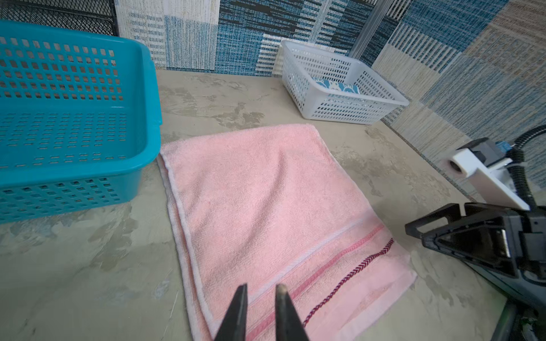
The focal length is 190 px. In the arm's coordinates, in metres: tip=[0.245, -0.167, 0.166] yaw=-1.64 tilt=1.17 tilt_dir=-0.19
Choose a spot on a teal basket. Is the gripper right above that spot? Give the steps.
Teal basket: at (80, 111)
Spot straight below the gripper: (220, 308)
Error right in the picture ≈ -0.266 m
Error up in the picture ≈ 0.252 m
Picture right, in the arm's axes = (cos(yaw), sin(yaw)) = (cos(-1.64), sin(-1.64)) = (-0.069, -0.998)
Picture up, in the arm's axes = (-sin(yaw), cos(yaw)) = (0.998, -0.069)
Move = error right × picture right + error up × picture up = -0.266 × (-0.069, -0.998) + 0.252 × (0.998, -0.069) = (0.270, 0.248) m
Goal = tip + move = (0.245, -0.167) + (0.270, 0.248) = (0.515, 0.081) m
Distance to move = √(0.270² + 0.248²) = 0.367 m
Lined up (within 0.02 m)? 0.367 ≥ 0.02, so no
